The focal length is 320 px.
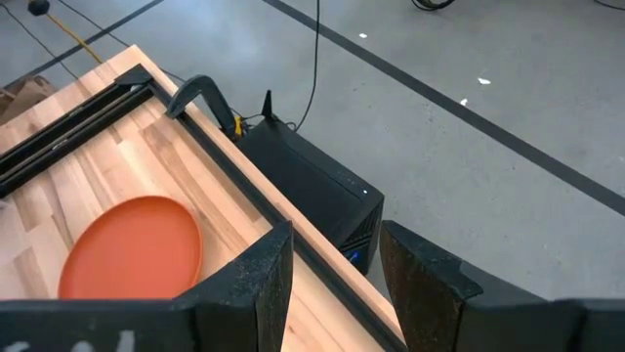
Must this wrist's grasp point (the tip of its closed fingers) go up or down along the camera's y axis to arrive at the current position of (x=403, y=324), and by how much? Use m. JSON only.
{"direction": "down", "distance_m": 0.022}

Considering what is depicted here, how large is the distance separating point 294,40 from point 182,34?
0.800 meters

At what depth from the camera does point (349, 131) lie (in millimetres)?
1559

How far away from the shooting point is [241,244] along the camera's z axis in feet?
1.442

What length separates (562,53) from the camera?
161.1cm

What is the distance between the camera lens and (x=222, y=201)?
478 millimetres

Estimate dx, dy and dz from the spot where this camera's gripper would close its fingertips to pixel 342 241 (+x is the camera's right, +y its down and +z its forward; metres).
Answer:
(0.069, 0.140, 0.675)

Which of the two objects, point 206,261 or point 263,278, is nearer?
point 263,278

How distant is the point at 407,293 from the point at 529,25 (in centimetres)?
220.6

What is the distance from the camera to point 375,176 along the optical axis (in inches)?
56.00

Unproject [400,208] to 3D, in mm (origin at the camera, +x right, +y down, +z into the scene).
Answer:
(380, 135, 1332)

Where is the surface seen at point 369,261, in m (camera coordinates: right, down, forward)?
(0.201, 0.286, 1.072)

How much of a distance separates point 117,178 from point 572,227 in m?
1.497

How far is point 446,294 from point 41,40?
10.273 ft

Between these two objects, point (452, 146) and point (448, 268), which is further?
point (452, 146)

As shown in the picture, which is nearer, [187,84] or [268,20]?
[187,84]

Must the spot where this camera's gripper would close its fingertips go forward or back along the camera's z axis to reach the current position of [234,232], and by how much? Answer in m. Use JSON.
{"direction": "forward", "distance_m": 0.341}

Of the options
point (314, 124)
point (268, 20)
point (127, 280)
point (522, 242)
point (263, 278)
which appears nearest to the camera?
point (263, 278)

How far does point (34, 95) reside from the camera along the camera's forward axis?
4.660ft

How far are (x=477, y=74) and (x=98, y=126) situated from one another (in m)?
1.680

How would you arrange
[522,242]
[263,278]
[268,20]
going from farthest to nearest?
[268,20] → [522,242] → [263,278]

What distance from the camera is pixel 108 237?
45.4 centimetres

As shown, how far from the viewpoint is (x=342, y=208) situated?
0.825m

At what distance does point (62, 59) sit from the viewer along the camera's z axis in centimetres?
213.2

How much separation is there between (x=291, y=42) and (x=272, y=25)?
225 mm

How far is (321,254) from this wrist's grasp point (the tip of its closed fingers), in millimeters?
309

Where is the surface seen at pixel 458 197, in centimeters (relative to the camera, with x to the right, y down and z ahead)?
(61.9, 8.5, 132.1)
